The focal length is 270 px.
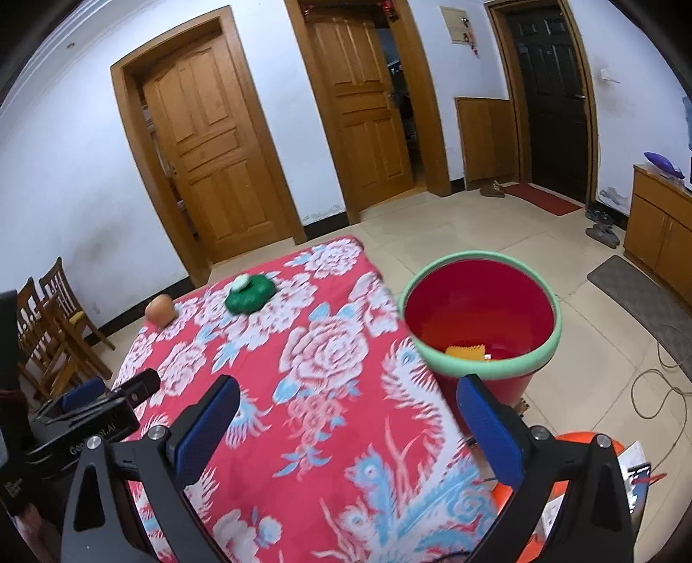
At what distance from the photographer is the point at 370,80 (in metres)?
1.709

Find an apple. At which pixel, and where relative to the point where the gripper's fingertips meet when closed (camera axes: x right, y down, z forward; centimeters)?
(160,310), offset (-38.4, -1.7, 32.0)

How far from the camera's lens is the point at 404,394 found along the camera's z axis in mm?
245

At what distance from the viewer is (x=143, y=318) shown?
181.3 centimetres

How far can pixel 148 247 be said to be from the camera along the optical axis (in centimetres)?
160.4

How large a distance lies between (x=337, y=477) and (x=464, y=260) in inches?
14.91

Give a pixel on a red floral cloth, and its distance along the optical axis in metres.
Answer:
[303,368], 0.304 metres

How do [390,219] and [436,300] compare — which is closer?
[436,300]

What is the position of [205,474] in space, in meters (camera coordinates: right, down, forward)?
(-0.151, 0.185, 0.208)

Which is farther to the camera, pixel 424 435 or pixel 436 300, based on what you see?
pixel 436 300

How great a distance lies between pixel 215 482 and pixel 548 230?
1.990 meters

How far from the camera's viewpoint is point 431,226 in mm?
1730

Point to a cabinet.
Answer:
[662, 225]

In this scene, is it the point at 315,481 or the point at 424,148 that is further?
the point at 424,148

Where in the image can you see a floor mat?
(640,295)

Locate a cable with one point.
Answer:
(672,389)

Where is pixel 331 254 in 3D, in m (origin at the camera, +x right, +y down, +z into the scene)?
(-0.030, -0.091, 0.515)

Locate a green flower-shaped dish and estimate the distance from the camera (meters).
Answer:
(250,295), 0.420 meters

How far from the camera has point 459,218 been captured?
1.733 m

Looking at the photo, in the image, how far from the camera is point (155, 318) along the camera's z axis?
1.463 feet

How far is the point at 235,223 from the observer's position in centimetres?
201.9

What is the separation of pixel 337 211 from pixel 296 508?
1986 millimetres

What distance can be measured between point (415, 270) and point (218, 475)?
130.6cm
